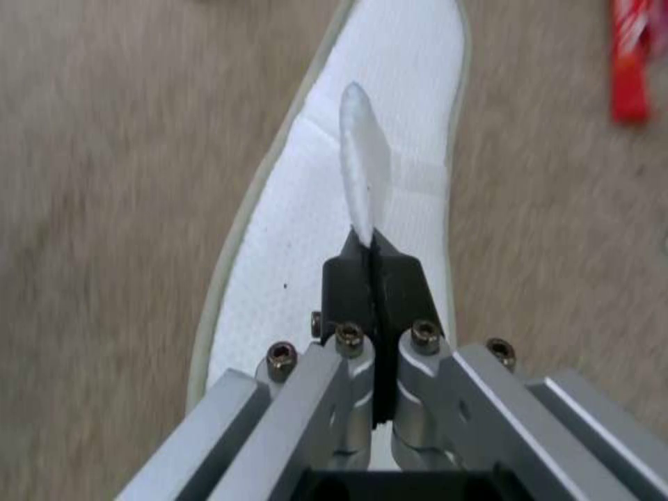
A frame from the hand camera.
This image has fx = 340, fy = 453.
The actual distance between the point at (72, 202) and the point at (162, 246) is close to 9.2 cm.
The point at (78, 197) is at a depth of 30.4 cm.
The nearer to the camera, of the point at (566, 201) and the point at (46, 344), is the point at (46, 344).
The point at (566, 201) and the point at (195, 218) sit about 36.1 cm from each other.
Judging by eye, the point at (162, 246) is 29.3 cm from the camera.
The point at (72, 202) and the point at (85, 468) differ in depth, and the closer of them is the point at (85, 468).
Going straight from the point at (78, 197) to the point at (46, 344) covers 10.4 cm.
